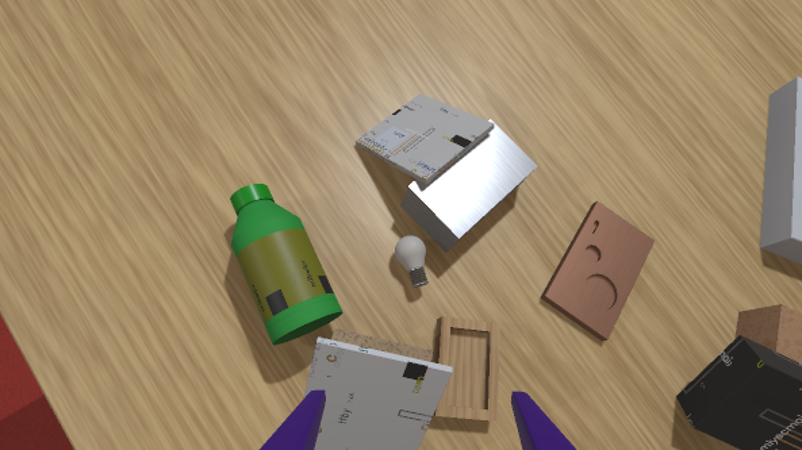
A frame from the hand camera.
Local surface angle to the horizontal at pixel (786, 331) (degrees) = 0
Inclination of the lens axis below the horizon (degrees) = 67
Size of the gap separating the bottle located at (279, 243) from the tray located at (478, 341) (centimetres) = 7.9
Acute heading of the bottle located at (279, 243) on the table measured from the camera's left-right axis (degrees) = 64
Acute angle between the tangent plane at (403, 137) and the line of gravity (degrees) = 60
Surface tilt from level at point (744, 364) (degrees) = 90
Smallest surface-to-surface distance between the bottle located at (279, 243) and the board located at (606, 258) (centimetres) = 17.6
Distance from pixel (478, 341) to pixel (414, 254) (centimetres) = 8.8
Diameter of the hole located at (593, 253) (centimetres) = 1.6
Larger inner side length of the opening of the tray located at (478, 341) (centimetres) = 6.0
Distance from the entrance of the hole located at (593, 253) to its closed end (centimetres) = 0.5
